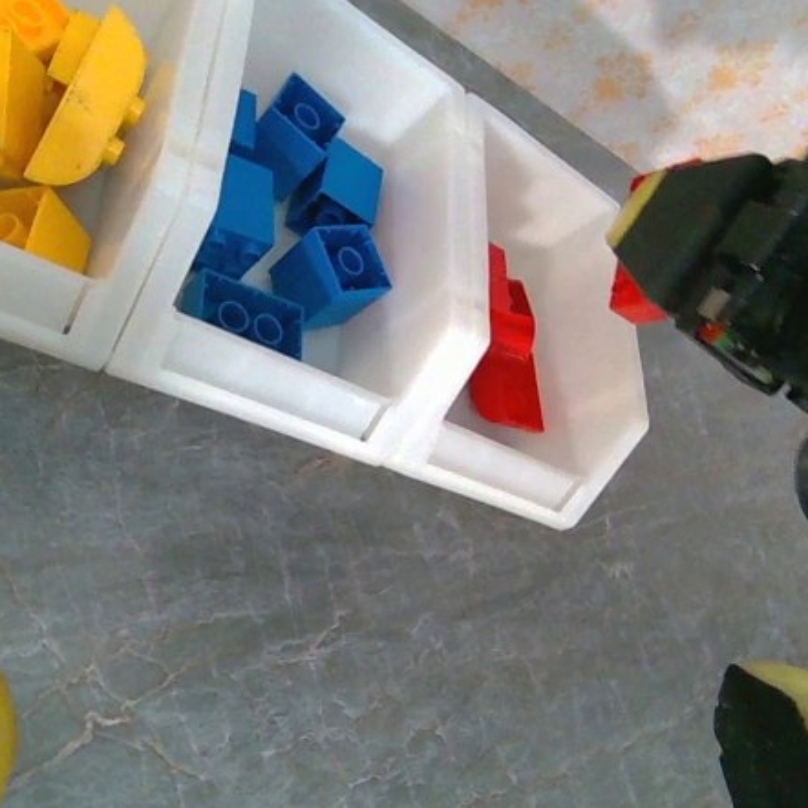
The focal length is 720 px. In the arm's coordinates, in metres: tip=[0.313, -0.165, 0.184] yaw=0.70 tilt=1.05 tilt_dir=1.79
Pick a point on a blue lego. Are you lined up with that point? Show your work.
Blue lego: at (333, 275)
Spot straight below the gripper: (13, 733)
Error right in the picture ≈ 0.081 m
Error up in the picture ≈ 0.175 m
Picture right, in the arm's axes = (cos(yaw), sin(yaw)) = (cos(0.70), sin(0.70)) = (0.765, 0.644)
Picture up, in the arm's axes = (-sin(yaw), cos(yaw)) = (-0.644, 0.765)
Move = error right × picture right + error up × picture up = 0.081 × (0.765, 0.644) + 0.175 × (-0.644, 0.765) = (-0.051, 0.186) m
Goal = tip + move = (0.313, -0.165) + (-0.051, 0.186) = (0.262, 0.021) m
Distance to move = √((-0.051)² + 0.186²) = 0.193 m
Lined up (within 0.02 m)? 0.193 ≥ 0.02, so no
